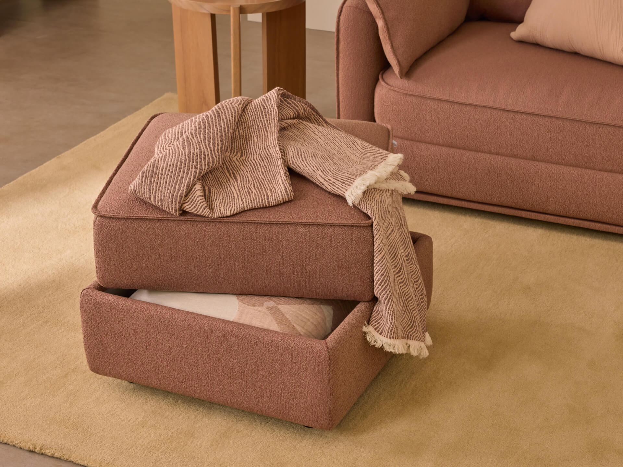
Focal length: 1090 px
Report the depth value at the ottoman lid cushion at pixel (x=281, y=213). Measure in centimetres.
232

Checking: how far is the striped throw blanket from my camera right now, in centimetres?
239

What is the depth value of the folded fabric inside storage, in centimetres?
238

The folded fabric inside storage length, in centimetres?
52

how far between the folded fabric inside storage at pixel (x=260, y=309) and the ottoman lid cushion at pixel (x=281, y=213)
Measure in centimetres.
23

